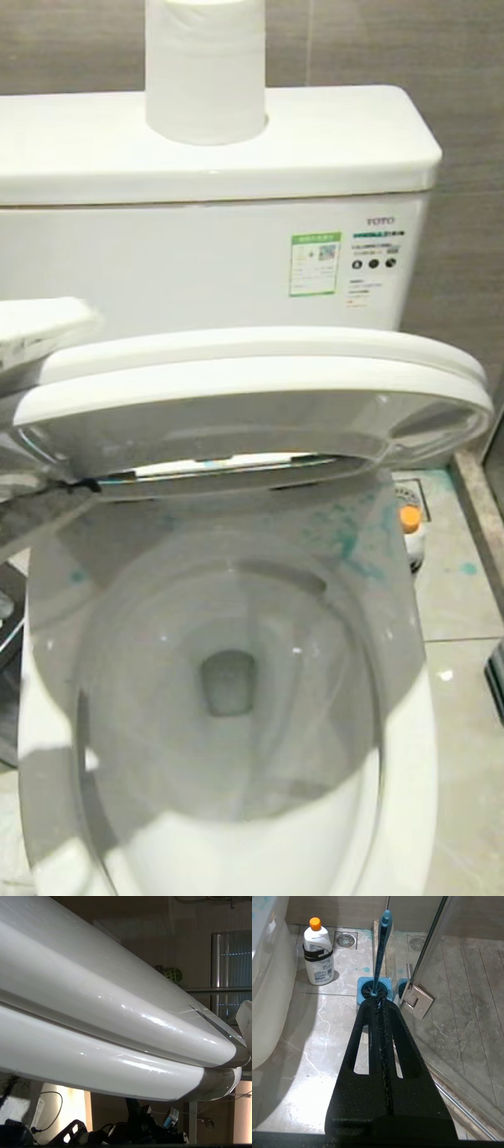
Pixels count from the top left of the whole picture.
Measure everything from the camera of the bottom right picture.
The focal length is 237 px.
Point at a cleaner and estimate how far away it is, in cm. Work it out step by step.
Position in the image: (318, 953)
Edge pixels: (304, 953), (332, 949)
Apparent span = √((332 − 304)² + (953 − 949)²) = 28 px
True span ≈ 8.9 cm
Distance from the camera = focal length × true span ÷ apparent span = 237 × 8.9 ÷ 28 = 75.3 cm
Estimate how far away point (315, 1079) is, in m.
0.692
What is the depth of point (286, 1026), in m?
0.776
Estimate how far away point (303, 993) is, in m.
0.836
